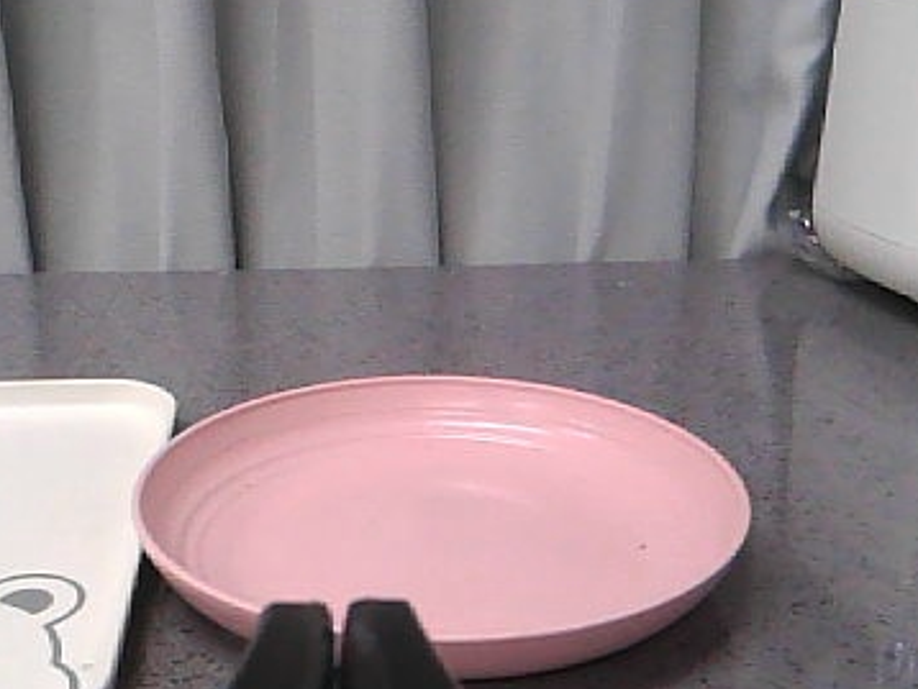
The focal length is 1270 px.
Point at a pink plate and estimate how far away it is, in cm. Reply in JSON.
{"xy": [550, 521], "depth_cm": 44.0}
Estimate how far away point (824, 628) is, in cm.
38.3
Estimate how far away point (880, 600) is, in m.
0.399
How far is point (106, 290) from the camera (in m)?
0.764
